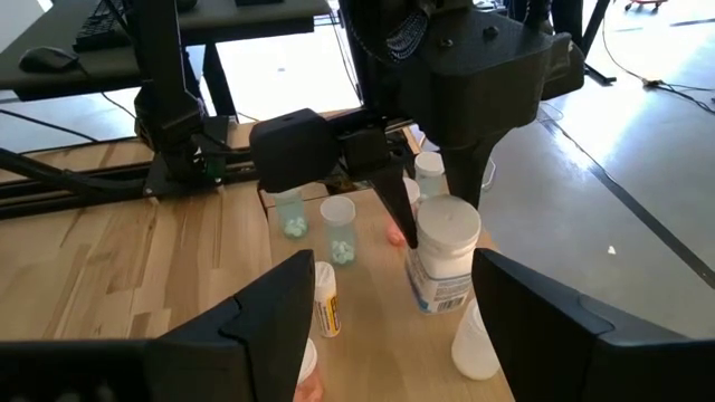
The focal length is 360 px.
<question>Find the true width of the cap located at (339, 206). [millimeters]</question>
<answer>25 millimeters</answer>
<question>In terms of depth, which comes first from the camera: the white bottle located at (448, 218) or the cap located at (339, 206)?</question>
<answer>The white bottle</answer>
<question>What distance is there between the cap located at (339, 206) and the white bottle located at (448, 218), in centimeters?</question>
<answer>9.3 centimeters</answer>
